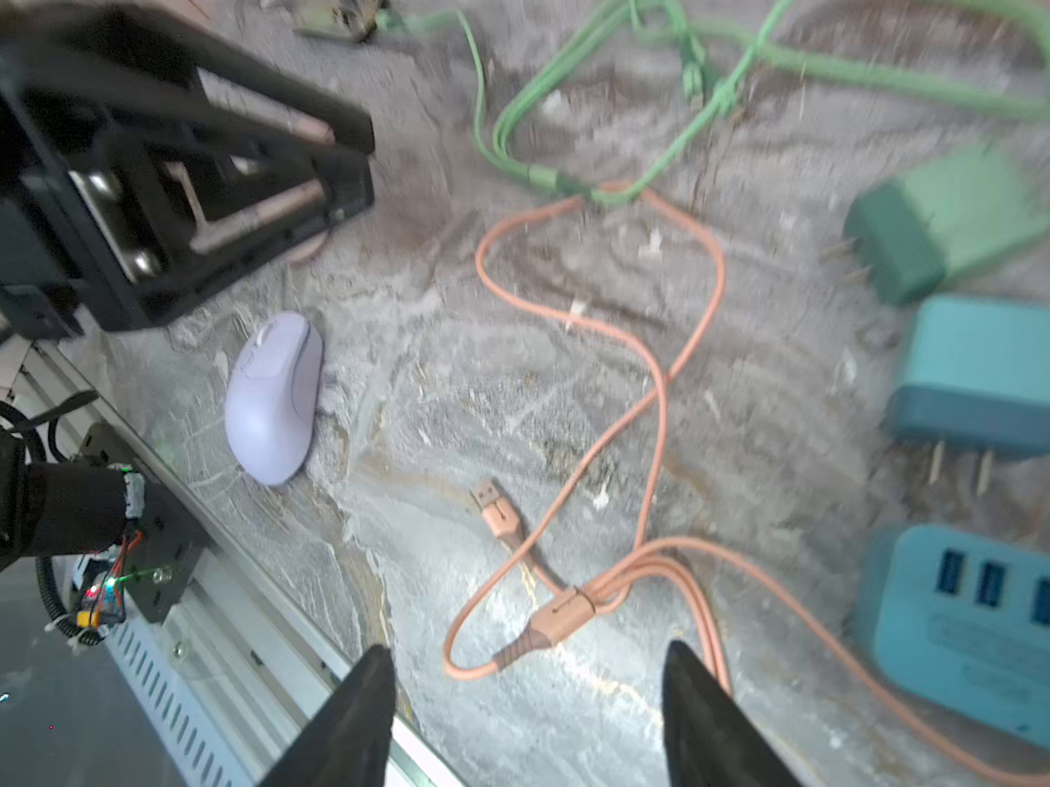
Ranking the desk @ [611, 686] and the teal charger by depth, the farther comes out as the desk.
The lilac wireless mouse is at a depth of 11.7 inches.
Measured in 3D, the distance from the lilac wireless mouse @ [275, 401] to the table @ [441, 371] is 4.3 inches.
